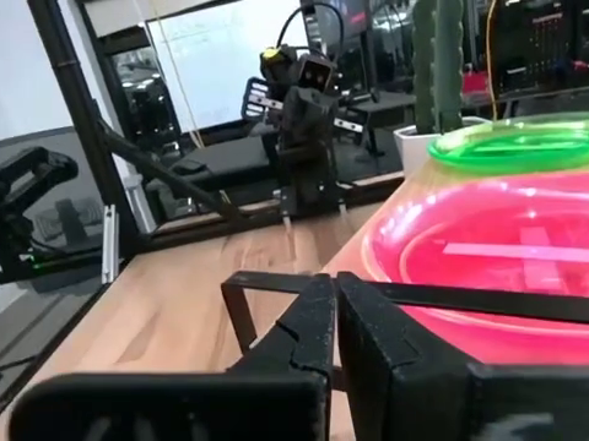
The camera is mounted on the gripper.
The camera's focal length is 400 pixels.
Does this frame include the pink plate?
yes
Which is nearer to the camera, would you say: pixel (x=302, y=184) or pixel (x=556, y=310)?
pixel (x=556, y=310)
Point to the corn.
not in frame
